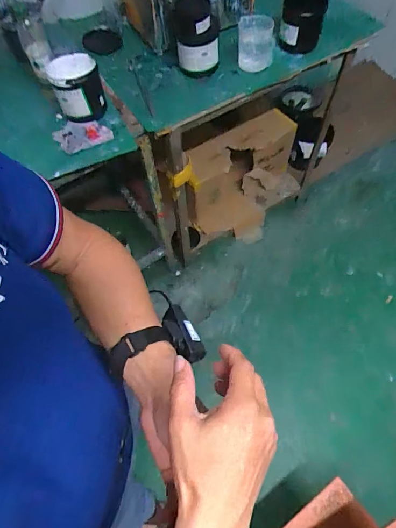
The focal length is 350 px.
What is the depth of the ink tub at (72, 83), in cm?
87.8
